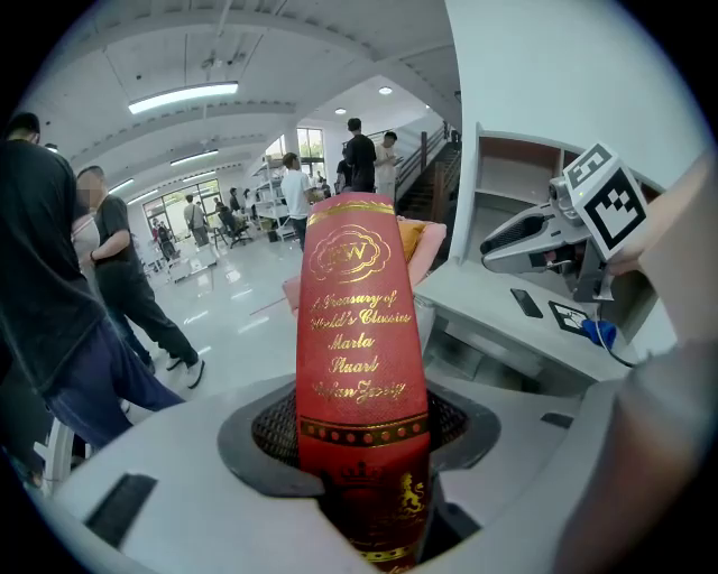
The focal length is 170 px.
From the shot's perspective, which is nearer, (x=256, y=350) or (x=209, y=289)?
(x=256, y=350)

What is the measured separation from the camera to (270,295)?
1952mm

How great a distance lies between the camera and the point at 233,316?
161.7 centimetres

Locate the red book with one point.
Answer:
(359, 336)

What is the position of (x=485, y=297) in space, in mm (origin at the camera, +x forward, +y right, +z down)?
(543, 462, 29)

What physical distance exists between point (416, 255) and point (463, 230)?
0.290 m

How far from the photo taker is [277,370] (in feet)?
3.593

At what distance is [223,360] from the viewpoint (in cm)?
113.9

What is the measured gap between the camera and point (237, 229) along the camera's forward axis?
3.832 m

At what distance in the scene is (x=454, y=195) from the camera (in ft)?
12.640

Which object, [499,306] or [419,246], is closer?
[499,306]

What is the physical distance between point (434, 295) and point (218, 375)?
1.579 metres

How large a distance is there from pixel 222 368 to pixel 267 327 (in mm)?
535

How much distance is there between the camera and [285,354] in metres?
1.216

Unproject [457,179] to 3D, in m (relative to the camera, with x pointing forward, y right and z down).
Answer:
(3.735, 2.616, -2.955)

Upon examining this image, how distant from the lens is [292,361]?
3.819ft

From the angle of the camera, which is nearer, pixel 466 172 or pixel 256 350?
pixel 466 172

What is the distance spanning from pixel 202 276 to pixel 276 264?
5.262 ft
